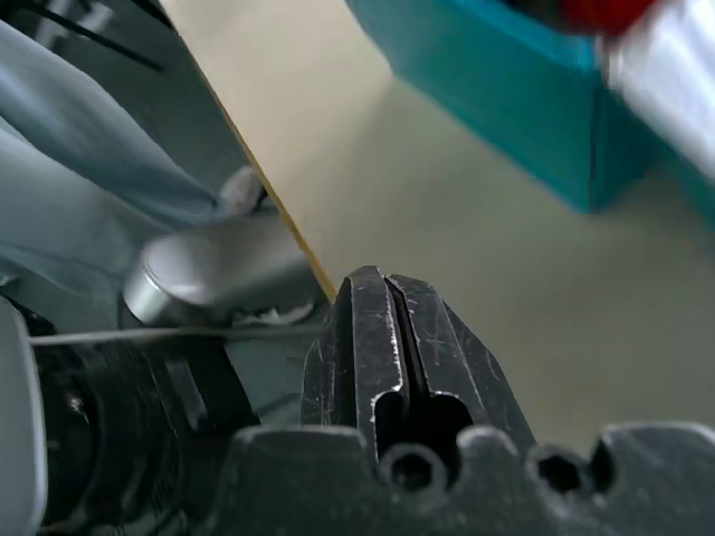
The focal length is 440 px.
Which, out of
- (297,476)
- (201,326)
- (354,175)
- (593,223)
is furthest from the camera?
(201,326)

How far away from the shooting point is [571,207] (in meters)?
0.156

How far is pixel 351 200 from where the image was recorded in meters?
0.200

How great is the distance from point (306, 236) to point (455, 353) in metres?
0.147

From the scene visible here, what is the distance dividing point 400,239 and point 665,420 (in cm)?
10.6

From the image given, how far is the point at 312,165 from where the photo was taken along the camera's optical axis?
0.216m

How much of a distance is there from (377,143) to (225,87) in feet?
0.402

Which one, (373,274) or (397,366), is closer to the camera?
(397,366)

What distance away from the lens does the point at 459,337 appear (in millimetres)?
70

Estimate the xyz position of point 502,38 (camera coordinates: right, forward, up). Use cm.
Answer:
(3.6, 10.5, 5.5)

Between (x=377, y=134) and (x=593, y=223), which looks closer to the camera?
(x=593, y=223)

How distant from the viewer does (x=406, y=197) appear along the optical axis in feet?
0.615

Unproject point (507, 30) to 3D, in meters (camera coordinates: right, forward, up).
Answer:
(0.036, 0.102, 0.055)

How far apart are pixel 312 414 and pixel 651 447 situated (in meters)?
0.042

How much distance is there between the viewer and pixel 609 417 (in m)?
0.125

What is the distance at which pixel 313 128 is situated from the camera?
0.732 ft

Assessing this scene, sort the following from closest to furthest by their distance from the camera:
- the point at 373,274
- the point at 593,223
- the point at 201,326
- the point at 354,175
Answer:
the point at 373,274 < the point at 593,223 < the point at 354,175 < the point at 201,326

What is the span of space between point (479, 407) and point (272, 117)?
0.706ft

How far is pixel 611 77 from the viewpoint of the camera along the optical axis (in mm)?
95

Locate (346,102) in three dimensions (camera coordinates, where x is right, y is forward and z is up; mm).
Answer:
(-3, 217, 82)

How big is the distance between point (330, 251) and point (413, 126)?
67 mm

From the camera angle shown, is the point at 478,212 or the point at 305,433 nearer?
the point at 305,433

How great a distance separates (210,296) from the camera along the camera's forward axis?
0.365 m
